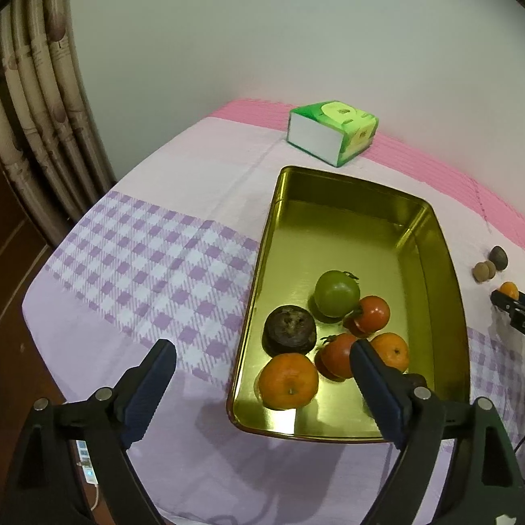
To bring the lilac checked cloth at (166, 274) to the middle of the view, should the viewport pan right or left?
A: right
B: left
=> B
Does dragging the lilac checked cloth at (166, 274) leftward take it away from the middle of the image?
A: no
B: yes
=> B
